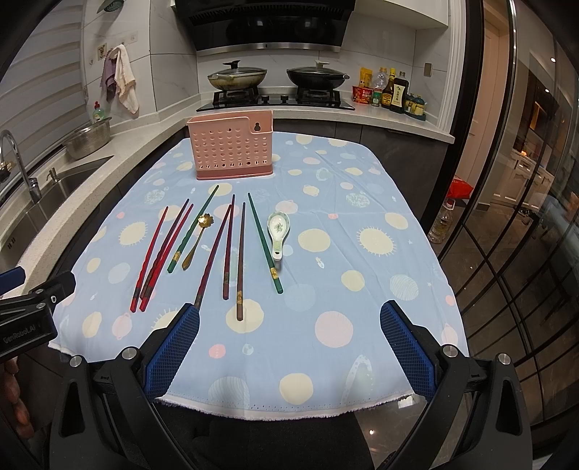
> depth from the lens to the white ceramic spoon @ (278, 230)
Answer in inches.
14.3 in.
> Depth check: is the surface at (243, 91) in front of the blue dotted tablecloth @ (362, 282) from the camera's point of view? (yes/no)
No.
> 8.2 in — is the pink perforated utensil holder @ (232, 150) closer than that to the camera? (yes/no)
No.
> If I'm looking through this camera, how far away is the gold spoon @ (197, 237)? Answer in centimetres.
35.0 cm.
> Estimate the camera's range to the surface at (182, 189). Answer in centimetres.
45.5 cm.
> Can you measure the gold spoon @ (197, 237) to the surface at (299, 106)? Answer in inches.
32.1 in.
